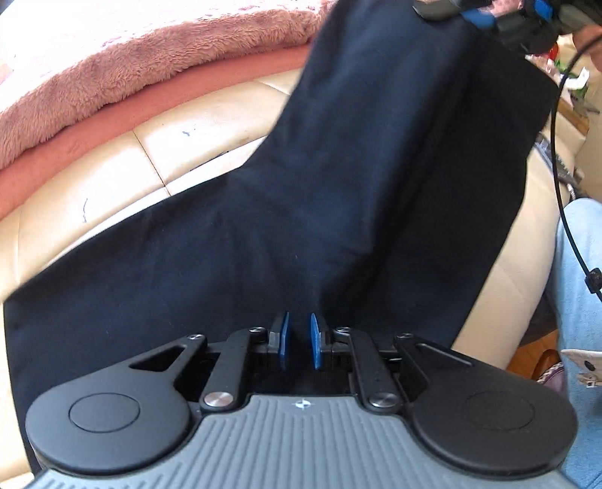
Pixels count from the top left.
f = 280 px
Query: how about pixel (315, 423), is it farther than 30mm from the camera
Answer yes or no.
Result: yes
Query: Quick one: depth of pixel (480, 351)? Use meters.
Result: 0.169m
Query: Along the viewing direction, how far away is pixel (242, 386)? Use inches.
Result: 2.6in
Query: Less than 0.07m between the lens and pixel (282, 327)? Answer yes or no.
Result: no
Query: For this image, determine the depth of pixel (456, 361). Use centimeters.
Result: 7.4cm
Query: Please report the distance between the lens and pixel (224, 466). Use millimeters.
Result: 40mm
